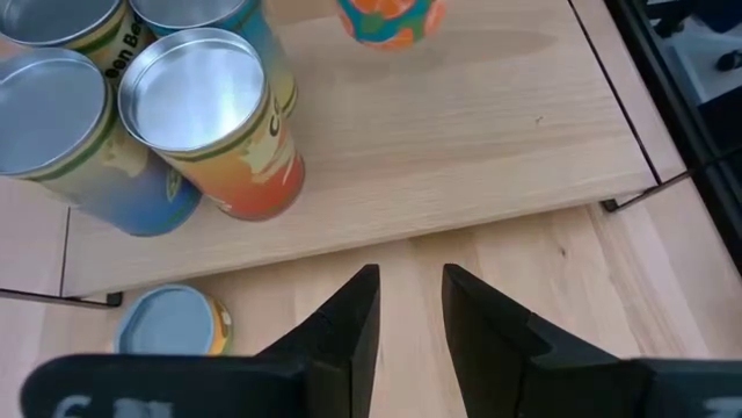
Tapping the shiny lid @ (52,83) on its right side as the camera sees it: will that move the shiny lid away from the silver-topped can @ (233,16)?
Yes
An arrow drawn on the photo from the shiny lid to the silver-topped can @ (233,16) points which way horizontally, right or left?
Right
